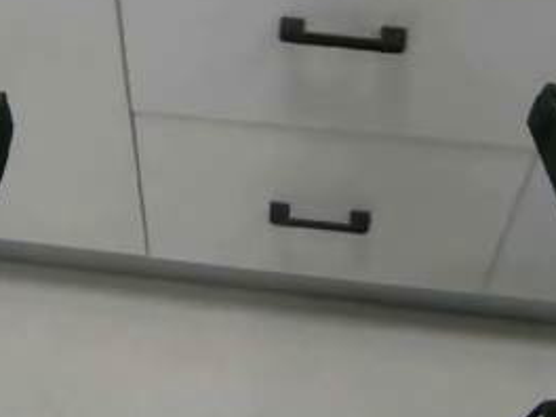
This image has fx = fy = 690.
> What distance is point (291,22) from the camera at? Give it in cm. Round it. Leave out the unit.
54
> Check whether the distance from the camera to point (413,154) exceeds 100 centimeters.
Nope
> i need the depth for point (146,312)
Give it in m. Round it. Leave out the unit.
0.83
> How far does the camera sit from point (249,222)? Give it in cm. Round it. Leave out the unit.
71
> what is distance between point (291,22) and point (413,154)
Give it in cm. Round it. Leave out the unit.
18
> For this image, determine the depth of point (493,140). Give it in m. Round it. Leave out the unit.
0.62
